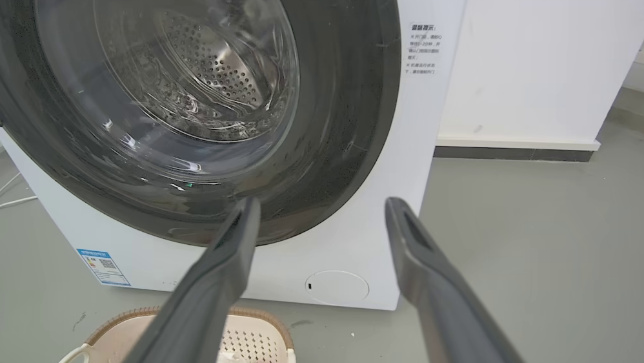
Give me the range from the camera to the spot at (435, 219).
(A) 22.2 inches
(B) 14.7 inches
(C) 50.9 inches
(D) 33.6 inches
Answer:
(D)
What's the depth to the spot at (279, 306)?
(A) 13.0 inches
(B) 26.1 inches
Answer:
(B)
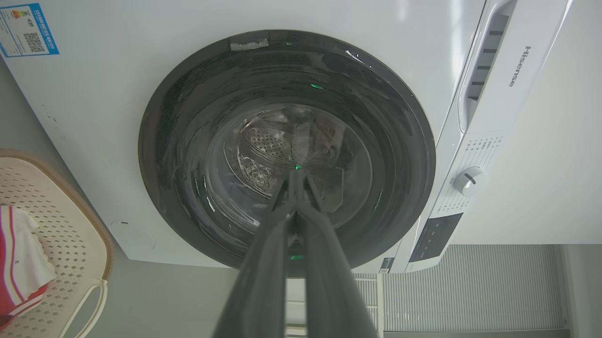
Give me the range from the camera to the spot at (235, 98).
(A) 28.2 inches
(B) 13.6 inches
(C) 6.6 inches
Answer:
(B)
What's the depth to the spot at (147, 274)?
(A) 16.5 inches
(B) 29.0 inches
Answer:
(B)
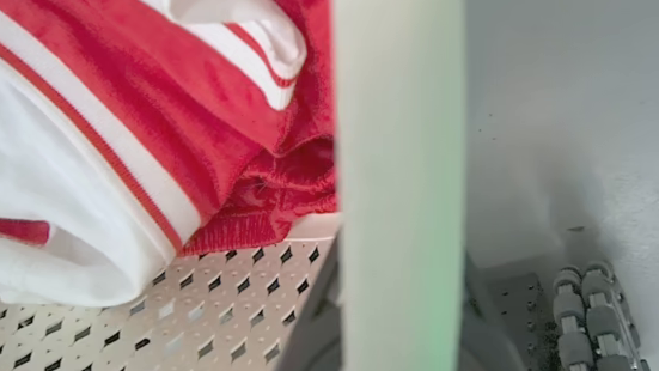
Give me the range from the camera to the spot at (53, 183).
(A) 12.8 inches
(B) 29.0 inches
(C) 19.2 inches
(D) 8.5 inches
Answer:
(D)
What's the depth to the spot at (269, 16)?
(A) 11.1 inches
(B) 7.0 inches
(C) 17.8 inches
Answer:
(B)
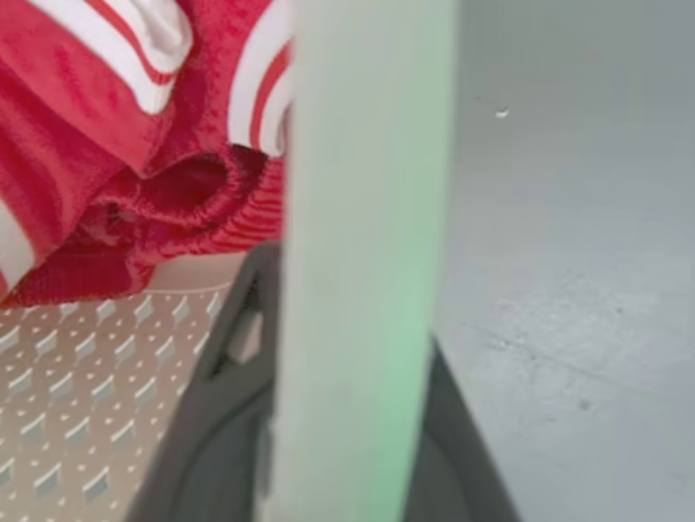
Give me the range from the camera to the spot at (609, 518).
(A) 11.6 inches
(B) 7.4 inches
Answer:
(A)
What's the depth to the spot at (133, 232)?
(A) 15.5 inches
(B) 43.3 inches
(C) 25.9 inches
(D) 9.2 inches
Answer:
(D)
